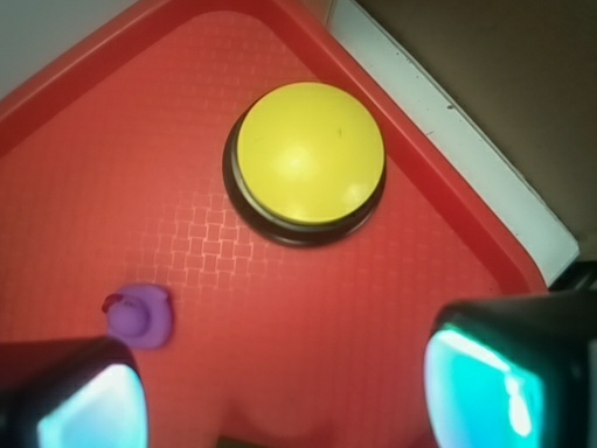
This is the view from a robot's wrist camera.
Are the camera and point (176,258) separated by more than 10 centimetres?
Yep
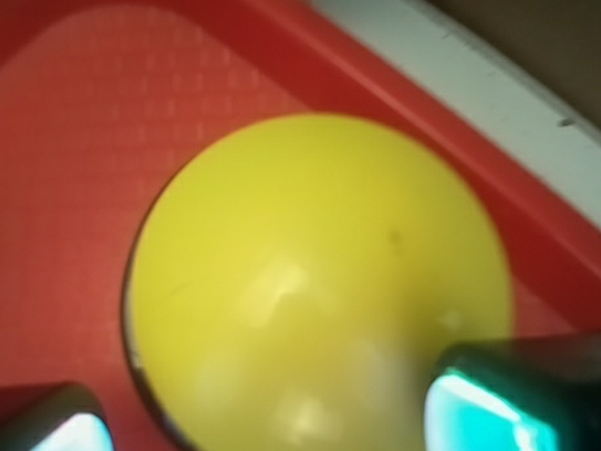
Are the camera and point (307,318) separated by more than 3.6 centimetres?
Yep
